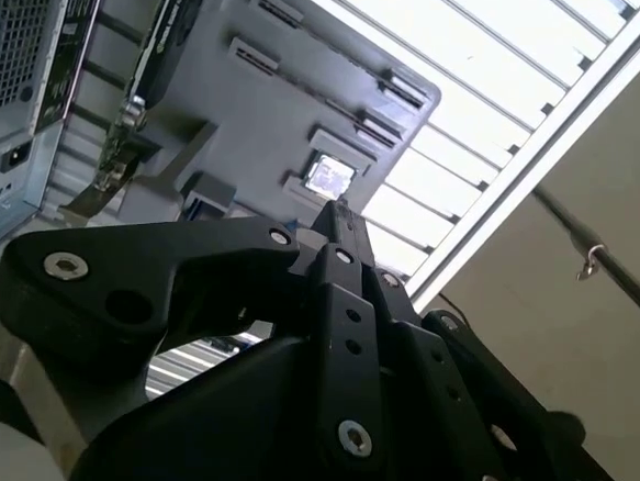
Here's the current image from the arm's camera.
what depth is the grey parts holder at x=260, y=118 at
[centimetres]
35.0 centimetres
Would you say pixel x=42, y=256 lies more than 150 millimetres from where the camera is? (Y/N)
N
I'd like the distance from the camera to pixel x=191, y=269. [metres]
0.089 metres
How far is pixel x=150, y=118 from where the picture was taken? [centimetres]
35.3 centimetres
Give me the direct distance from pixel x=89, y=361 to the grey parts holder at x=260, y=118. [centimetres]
30.8 centimetres
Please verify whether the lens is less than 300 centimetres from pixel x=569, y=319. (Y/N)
Y
